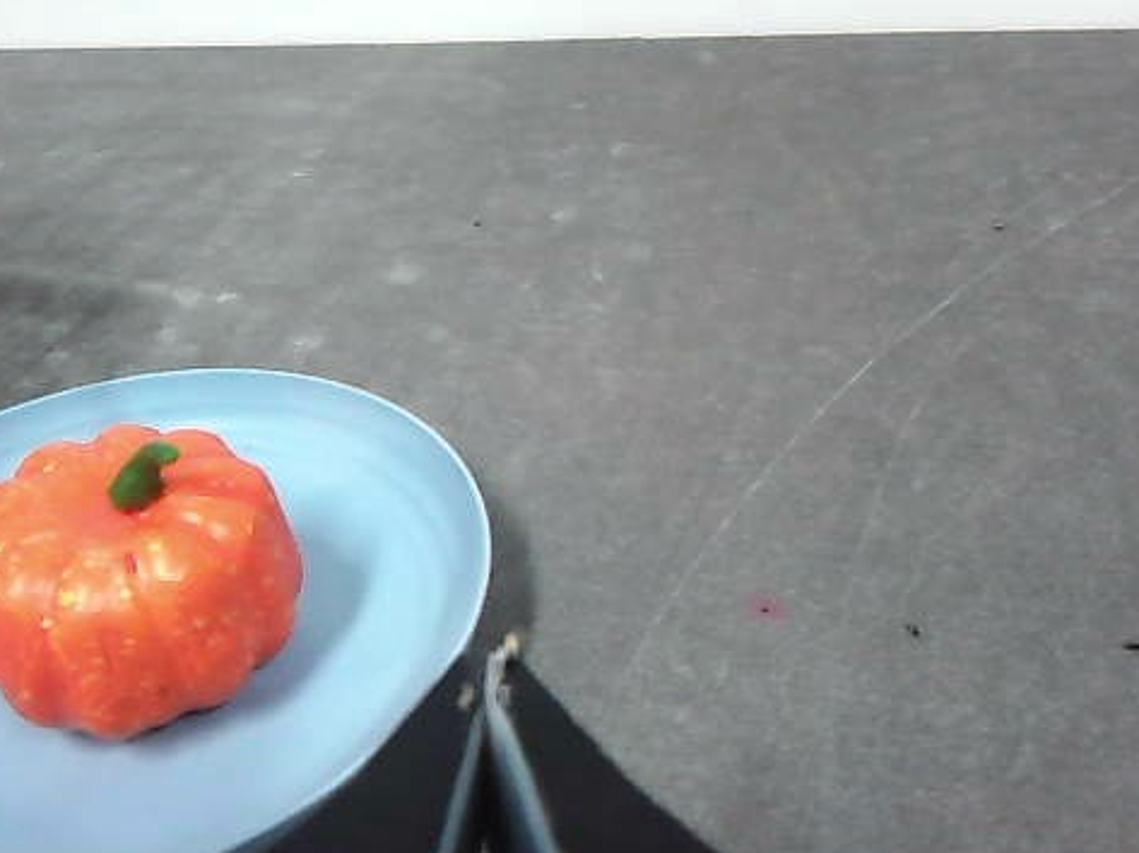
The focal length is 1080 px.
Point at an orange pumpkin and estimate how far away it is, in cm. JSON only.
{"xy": [126, 574], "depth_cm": 24.1}
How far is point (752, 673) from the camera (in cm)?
27.7
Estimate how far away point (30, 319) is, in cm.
45.7
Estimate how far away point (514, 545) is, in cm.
32.4
